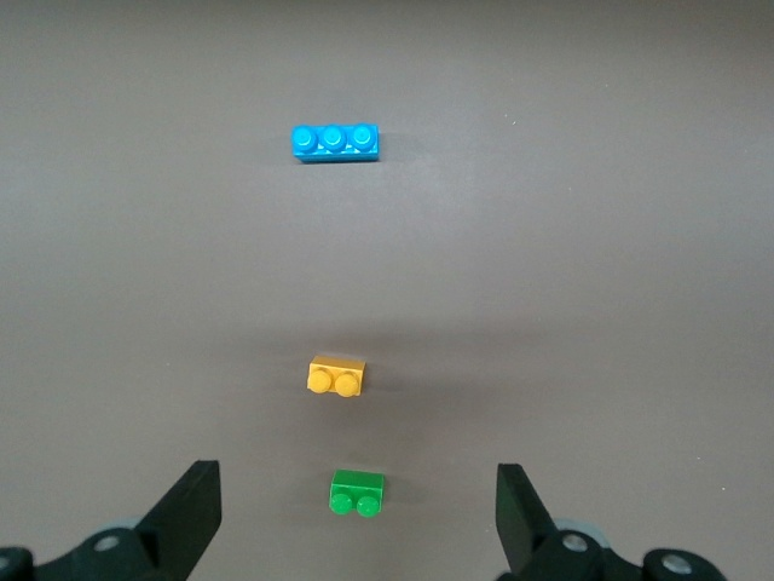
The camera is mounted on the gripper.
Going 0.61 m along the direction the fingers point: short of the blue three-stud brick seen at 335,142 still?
No.
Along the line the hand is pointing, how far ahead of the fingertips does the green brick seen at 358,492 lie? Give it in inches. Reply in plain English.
To be level with the green brick seen at 358,492, the gripper must still advance 15.1 in.
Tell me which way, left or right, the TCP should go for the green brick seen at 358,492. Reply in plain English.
In this image, the green brick seen at 358,492 sits on the gripper's left.
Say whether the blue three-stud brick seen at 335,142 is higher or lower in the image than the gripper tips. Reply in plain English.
The blue three-stud brick seen at 335,142 is higher in the image.
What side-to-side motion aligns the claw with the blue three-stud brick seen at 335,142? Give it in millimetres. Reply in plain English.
Measured sideways from the fingers, the position of the blue three-stud brick seen at 335,142 is 50 mm to the left.
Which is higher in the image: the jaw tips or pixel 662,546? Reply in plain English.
The jaw tips are higher in the image.
